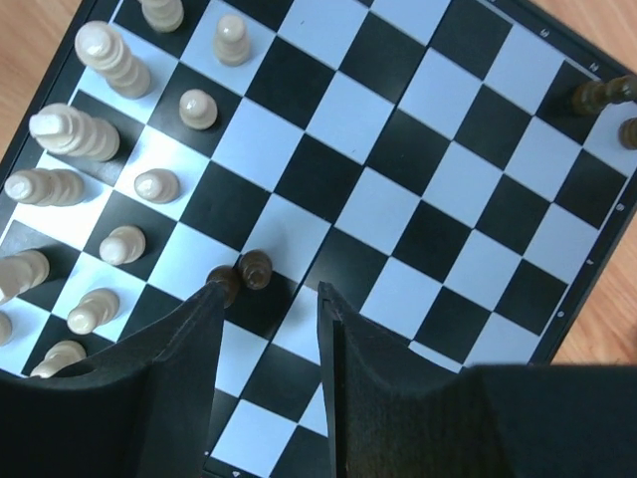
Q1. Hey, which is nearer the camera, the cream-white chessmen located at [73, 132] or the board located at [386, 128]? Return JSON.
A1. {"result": "cream-white chessmen"}

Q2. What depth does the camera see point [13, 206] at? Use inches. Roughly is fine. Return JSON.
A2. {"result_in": 7}

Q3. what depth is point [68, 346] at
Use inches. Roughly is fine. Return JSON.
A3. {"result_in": 7}

